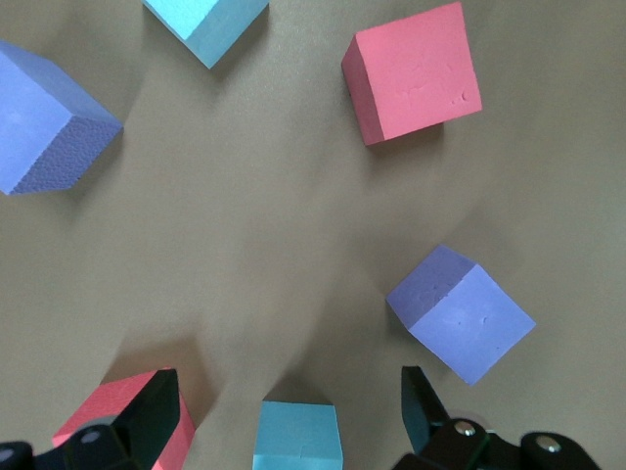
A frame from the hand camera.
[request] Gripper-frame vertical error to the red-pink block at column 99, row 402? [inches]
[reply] down: 2.7 inches
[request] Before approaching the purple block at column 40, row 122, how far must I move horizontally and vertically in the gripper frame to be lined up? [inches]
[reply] left: 5.4 inches, up: 4.6 inches
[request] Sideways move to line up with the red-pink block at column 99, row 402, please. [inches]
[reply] left: 5.6 inches
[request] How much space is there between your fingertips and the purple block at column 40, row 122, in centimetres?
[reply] 18.8 centimetres
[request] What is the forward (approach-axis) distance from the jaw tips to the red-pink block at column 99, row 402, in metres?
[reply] 0.096 metres
